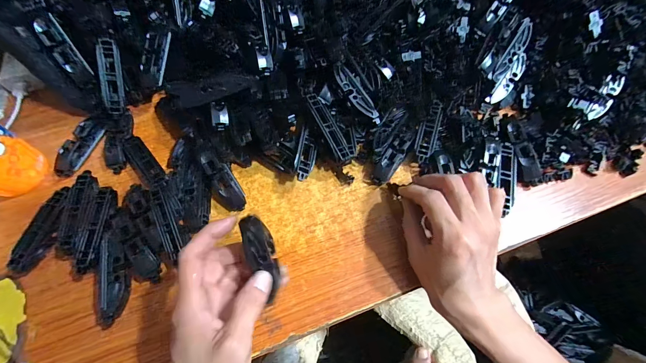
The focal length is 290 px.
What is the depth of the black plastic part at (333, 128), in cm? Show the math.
Endpoints: (309, 92), (348, 162)
True size ≈ 8.1 cm
Size in the image = √((348 − 309)² + (162 − 92)²) = 80 px
Distance from the camera = focal length × true size / size in the image = 290 × 8.1 / 80 = 29.4 cm
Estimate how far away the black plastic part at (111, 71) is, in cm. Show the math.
Endpoints: (105, 38), (115, 114)
True size ≈ 8.4 cm
Size in the image = √((115 − 105)² + (114 − 38)²) = 77 px
Distance from the camera = focal length × true size / size in the image = 290 × 8.4 / 77 = 31.6 cm
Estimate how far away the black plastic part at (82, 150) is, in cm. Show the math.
Endpoints: (99, 117), (57, 175)
True size ≈ 7.9 cm
Size in the image = √((99 − 57)² + (175 − 117)²) = 72 px
Distance from the camera = focal length × true size / size in the image = 290 × 7.9 / 72 = 31.8 cm
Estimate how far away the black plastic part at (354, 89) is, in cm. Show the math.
Endpoints: (337, 62), (377, 123)
True size ≈ 7.7 cm
Size in the image = √((377 − 337)² + (123 − 62)²) = 73 px
Distance from the camera = focal length × true size / size in the image = 290 × 7.7 / 73 = 30.6 cm
